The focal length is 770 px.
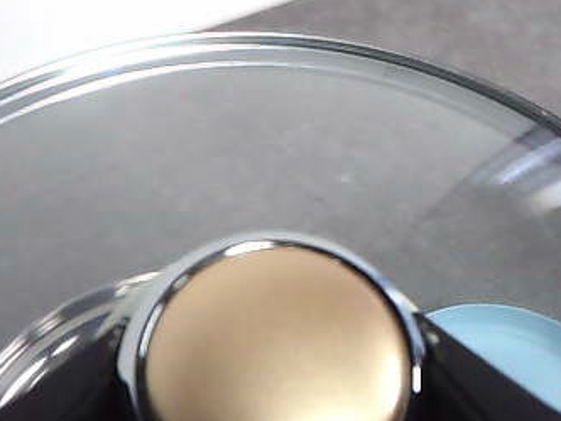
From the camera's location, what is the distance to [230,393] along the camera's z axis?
0.316 ft

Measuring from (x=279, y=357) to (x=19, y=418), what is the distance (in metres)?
0.033

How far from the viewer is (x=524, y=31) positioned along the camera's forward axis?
0.898m

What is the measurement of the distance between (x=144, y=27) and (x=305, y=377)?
781 mm

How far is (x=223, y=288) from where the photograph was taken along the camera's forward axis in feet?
0.343

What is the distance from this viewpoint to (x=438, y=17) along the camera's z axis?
0.913 meters

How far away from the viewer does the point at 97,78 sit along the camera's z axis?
0.628 feet

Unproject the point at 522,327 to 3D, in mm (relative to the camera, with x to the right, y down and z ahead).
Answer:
(187, 90, 599)

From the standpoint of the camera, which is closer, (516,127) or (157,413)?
(157,413)

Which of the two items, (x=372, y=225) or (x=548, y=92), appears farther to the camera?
(x=548, y=92)

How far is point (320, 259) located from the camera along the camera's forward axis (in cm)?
10.8

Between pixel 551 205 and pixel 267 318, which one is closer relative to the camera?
pixel 267 318

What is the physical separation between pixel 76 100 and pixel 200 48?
0.111 ft

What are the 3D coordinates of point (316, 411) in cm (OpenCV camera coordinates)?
(0.4, 2.5, 9.5)

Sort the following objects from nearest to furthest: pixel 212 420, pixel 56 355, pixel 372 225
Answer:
pixel 212 420, pixel 56 355, pixel 372 225

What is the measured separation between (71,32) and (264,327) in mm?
741

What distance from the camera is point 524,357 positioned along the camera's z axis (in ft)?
1.901

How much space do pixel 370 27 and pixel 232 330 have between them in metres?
0.832

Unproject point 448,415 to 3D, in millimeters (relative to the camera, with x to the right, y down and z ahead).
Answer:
(22, 27, 104)

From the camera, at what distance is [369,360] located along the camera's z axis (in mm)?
100

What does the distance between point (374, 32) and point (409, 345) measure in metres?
0.817

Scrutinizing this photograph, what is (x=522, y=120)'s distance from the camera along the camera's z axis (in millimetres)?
193

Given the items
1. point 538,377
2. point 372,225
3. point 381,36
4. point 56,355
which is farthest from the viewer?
point 381,36
